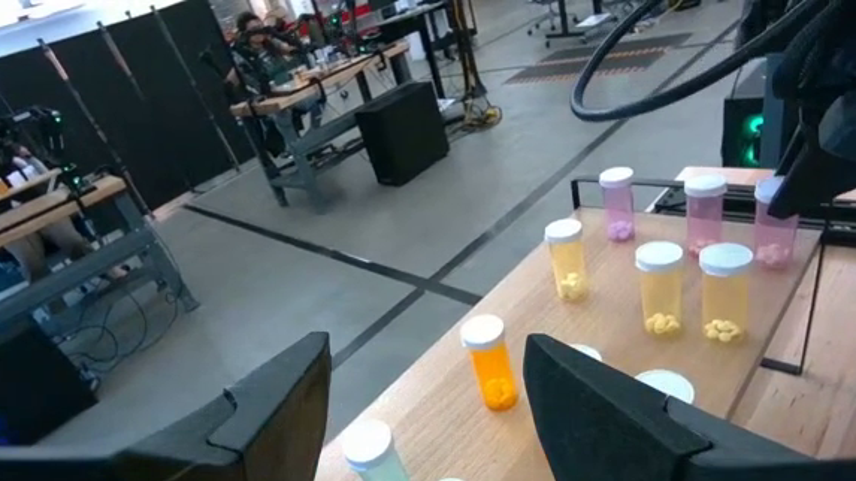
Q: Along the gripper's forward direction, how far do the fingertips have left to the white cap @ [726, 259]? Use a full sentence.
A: To be level with the white cap @ [726, 259], the gripper must still advance 6.5 inches.
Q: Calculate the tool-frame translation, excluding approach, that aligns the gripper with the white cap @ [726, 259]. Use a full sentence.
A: In the gripper's own frame, pointing the fingers straight at the white cap @ [726, 259] calls for a shift of 7.1 inches right and 1.2 inches down.
